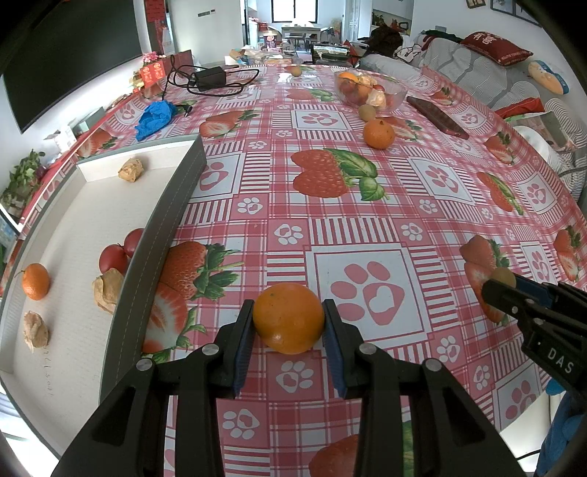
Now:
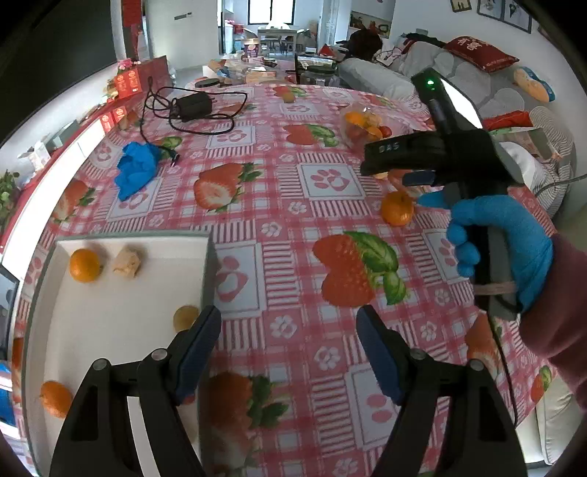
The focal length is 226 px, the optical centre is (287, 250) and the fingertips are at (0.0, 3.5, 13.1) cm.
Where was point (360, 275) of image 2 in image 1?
[335, 176]
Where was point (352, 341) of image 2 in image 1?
[318, 224]
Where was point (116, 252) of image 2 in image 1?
[124, 162]
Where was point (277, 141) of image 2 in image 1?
[278, 97]
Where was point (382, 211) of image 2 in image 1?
[364, 137]
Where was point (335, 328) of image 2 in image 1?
[301, 210]
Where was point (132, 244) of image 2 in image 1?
[138, 155]
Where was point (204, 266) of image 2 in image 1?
[185, 154]
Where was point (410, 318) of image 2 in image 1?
[388, 215]
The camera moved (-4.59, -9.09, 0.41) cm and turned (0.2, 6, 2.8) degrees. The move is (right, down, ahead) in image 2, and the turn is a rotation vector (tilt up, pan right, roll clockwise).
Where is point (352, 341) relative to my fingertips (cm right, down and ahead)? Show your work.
Match in image 1: (318, 224)
Lens distortion: too large to triangulate
Estimated depth ≈ 16.0 cm
Right of the camera ≈ 5.0 cm
Down from the camera ≈ 7.1 cm
Offset = (right, down, depth) - fingertips = (5.0, 7.1, 16.0) - (0.0, 3.5, 13.1) = (5.0, 3.6, 2.9) cm
Would the fingertips close on that exact spot? no
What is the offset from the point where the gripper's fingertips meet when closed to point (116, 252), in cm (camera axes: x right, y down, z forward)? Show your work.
Match in image 1: (124, 162)
Lens distortion: too large to triangulate
Estimated depth ≈ 17.6 cm
Right of the camera ≈ -16.9 cm
Down from the camera ≈ 0.2 cm
Offset = (right, down, depth) - fingertips = (-16.9, 0.2, 17.6) - (0.0, 3.5, 13.1) = (-16.9, -3.3, 4.5) cm
Would the fingertips close on that exact spot? no
